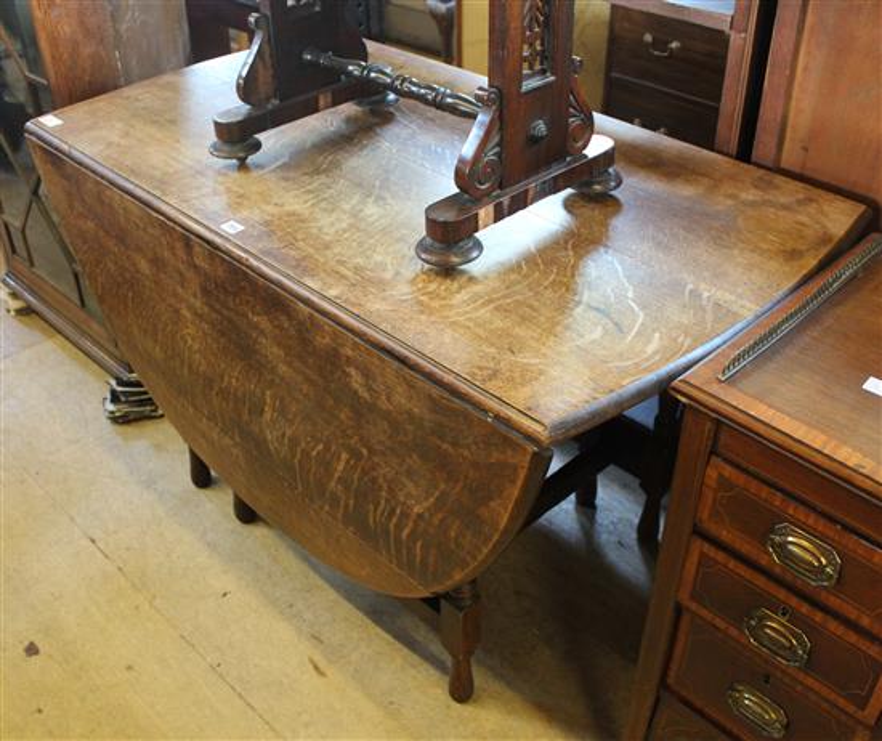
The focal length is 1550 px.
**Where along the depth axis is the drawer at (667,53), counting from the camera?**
The picture puts the drawer at (667,53) at a depth of 3.71 m.

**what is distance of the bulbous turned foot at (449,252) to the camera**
The distance between the lens and the bulbous turned foot at (449,252) is 2.53 m.

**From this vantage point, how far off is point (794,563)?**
Measured from the camera, point (794,563) is 2.26 m away.

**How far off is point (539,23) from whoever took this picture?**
The depth of point (539,23) is 2.49 m.

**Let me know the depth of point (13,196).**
The z-distance from the camera to point (13,196) is 3.82 m.

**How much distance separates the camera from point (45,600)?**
The camera sees point (45,600) at a depth of 3.20 m.

